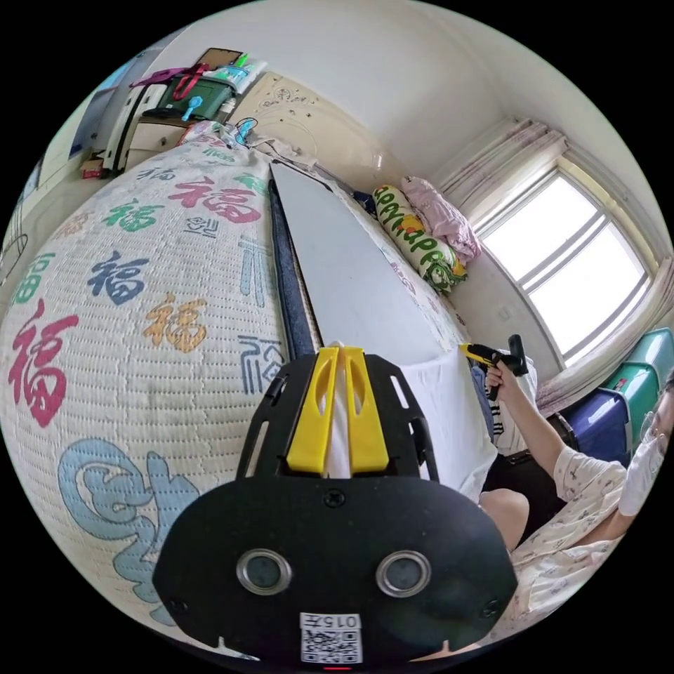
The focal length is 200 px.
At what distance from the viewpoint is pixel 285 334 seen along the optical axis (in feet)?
1.00

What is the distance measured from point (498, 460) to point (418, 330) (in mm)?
714

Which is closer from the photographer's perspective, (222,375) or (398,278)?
(222,375)

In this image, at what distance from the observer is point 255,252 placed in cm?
37.3

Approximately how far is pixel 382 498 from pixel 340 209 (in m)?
1.28

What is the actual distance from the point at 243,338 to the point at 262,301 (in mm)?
90

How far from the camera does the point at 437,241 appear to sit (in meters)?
1.42

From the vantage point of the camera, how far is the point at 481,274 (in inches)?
66.35

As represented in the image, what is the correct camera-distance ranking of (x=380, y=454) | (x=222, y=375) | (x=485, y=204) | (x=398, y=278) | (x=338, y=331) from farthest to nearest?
1. (x=485, y=204)
2. (x=398, y=278)
3. (x=338, y=331)
4. (x=222, y=375)
5. (x=380, y=454)

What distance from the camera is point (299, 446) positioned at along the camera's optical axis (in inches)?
2.60

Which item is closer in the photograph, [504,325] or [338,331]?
[338,331]

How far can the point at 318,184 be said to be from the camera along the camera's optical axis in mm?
1170

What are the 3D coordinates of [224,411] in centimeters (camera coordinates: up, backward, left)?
(-7.7, -19.8, 13.2)

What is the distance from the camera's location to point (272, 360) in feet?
0.89

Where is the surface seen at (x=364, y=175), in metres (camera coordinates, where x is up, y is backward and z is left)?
(2.051, -1.854, -0.312)

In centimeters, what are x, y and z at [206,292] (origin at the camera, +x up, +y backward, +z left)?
(7.8, -24.9, 19.8)

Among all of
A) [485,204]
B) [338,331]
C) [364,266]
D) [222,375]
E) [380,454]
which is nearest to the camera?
[380,454]

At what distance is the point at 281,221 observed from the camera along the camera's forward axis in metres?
0.49

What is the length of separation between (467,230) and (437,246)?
415 millimetres

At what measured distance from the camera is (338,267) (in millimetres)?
523

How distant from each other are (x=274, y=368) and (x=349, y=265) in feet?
1.41

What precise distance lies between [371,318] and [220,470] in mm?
428
